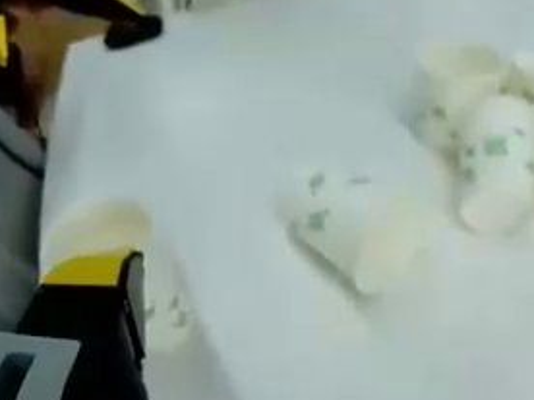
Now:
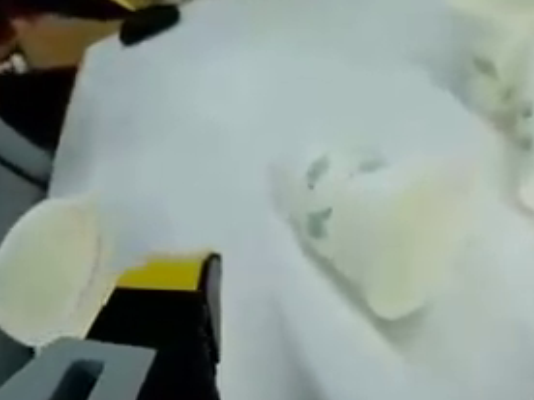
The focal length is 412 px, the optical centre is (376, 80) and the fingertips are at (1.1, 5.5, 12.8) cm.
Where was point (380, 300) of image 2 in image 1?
[363, 279]
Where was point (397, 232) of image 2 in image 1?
[376, 231]
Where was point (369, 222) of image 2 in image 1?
[358, 221]
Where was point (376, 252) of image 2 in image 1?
[362, 244]
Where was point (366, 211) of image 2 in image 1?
[356, 213]
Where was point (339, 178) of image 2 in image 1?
[336, 188]
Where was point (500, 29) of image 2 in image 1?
[453, 86]
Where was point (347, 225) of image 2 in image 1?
[340, 223]
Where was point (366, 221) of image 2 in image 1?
[356, 221]
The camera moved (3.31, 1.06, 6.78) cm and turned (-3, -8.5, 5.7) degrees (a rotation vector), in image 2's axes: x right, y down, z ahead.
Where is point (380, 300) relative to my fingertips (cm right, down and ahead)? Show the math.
In image 1: (363, 279)
Lens distortion: noticeable, but triangulation still works here
With the camera's turn undone = (363, 279) rotated by (3, 8.5, -5.7) degrees = (442, 252)
Disparity in x = 442 - 380 = 62 px
Pixels from centre = 442 - 376 = 66 px
Depth = (focal length * move right - pixels from centre * move ahead) / disparity = (412 * 3.31 - 66 * 6.78) / 62 = (1363.72 - 447.48) / 62 = 916.24 / 62 = 14.8 cm
Right of the camera: about 0.2 cm
Down from the camera: about 8.9 cm
From the fingertips = (right, down, depth) - fingertips = (0.2, 8.9, 14.8) - (1.1, 5.5, 12.8) = (-0.9, 3.4, 2.0) cm
If I closed now, would that point be between the fingertips? no
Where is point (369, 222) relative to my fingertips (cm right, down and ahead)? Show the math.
In image 1: (358, 221)
Lens distortion: small
With the camera's turn undone = (358, 221) rotated by (3, 8.5, -5.7) degrees = (432, 196)
Disparity in x = 432 - 369 = 63 px
Pixels from centre = 432 - 376 = 56 px
Depth = (focal length * move right - pixels from centre * move ahead) / disparity = (412 * 3.31 - 56 * 6.78) / 63 = (1363.72 - 379.68) / 63 = 984.04 / 63 = 15.6 cm
Right of the camera: about -0.3 cm
Down from the camera: about 5.6 cm
From the fingertips = (right, down, depth) - fingertips = (-0.3, 5.6, 15.6) - (1.1, 5.5, 12.8) = (-1.4, 0.1, 2.8) cm
If I closed now, would that point be between the fingertips? no
